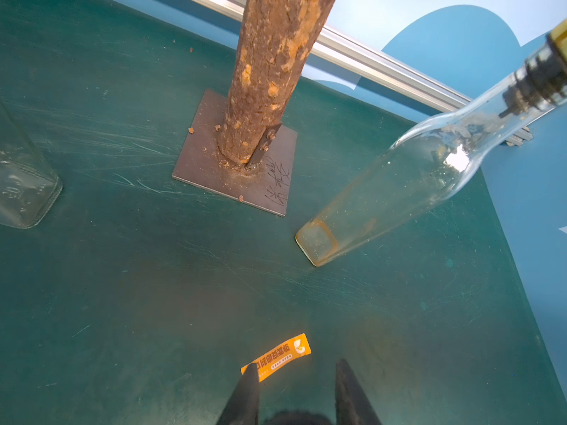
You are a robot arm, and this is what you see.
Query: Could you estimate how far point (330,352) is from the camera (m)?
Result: About 0.27 m from the camera.
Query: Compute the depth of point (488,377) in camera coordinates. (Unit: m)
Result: Maybe 0.35 m.
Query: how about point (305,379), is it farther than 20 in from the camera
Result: No.
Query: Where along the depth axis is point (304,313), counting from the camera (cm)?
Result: 28 cm, roughly.
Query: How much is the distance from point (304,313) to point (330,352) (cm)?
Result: Just about 5 cm.
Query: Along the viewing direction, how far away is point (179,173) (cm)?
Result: Roughly 29 cm.
